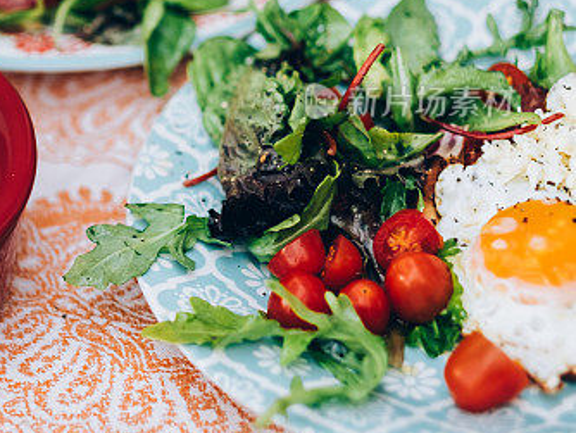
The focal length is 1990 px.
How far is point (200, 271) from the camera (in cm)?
60.1
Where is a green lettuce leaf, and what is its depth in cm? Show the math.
Location: (316, 342)
Opposite edges: (144, 326), (387, 366)
Size in the image = sqrt((387 - 144)^2 + (366 - 326)^2) = 246 px
True size ≈ 7.1 cm
Distance = focal length * true size / size in the image = 1990 * 7.1 / 246 = 57.4 cm
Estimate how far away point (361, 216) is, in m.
0.611
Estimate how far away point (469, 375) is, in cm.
56.2
